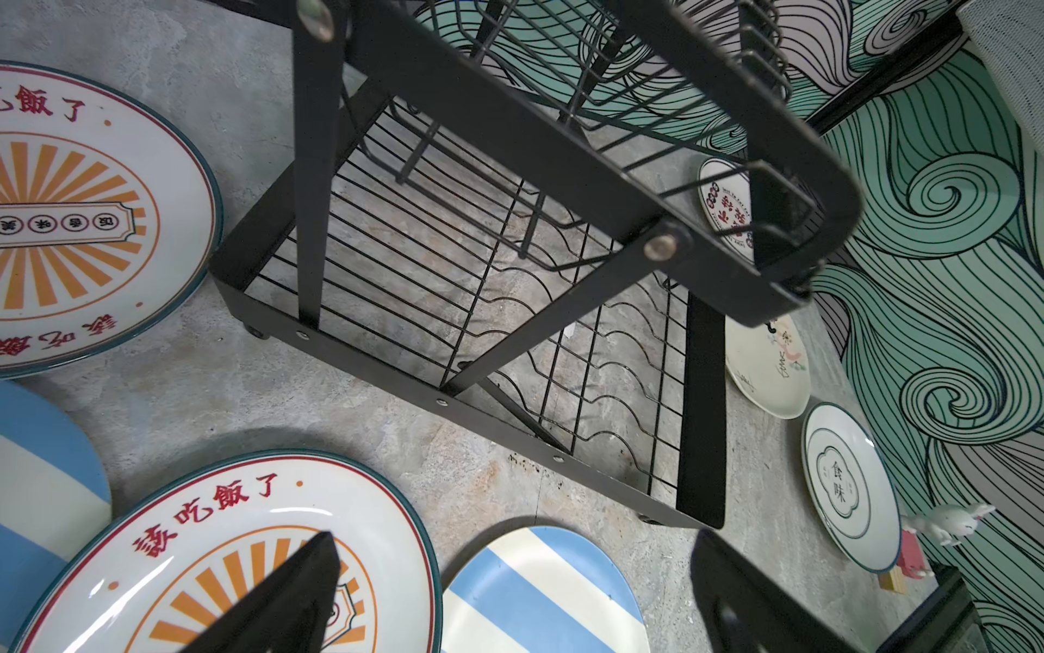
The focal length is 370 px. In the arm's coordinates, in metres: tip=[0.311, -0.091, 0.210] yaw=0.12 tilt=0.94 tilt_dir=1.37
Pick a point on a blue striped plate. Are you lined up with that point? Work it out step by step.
Blue striped plate: at (541, 595)
Going straight down, the gripper lands at: (402, 523)
Error right in the picture ≈ 0.115 m
Error up in the picture ≈ -0.051 m
Picture right, in the arm's axes = (cos(yaw), sin(yaw)) = (cos(0.12), sin(0.12)) = (0.993, 0.120)
Picture up, in the arm's axes = (-sin(yaw), cos(yaw)) = (-0.120, 0.993)
Move = error right × picture right + error up × picture up = 0.115 × (0.993, 0.120) + (-0.051) × (-0.120, 0.993) = (0.120, -0.037) m
Target = tip + move = (0.311, -0.091) + (0.120, -0.037) = (0.431, -0.128) m
Distance to move = √(0.120² + (-0.037)²) = 0.126 m
Lined up (within 0.02 m)? 0.126 ≥ 0.02, so no
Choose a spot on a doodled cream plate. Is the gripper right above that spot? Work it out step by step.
Doodled cream plate: at (110, 200)
Going straight down, the gripper lands at: (402, 523)
Error right in the picture ≈ -0.214 m
Error up in the picture ≈ 0.190 m
Picture right, in the arm's axes = (cos(yaw), sin(yaw)) = (cos(0.12), sin(0.12)) = (0.993, 0.120)
Picture up, in the arm's axes = (-sin(yaw), cos(yaw)) = (-0.120, 0.993)
Move = error right × picture right + error up × picture up = -0.214 × (0.993, 0.120) + 0.190 × (-0.120, 0.993) = (-0.235, 0.163) m
Target = tip + move = (0.311, -0.091) + (-0.235, 0.163) = (0.076, 0.072) m
Distance to move = √((-0.235)² + 0.163²) = 0.286 m
Lined up (within 0.02 m)? 0.286 ≥ 0.02, so no
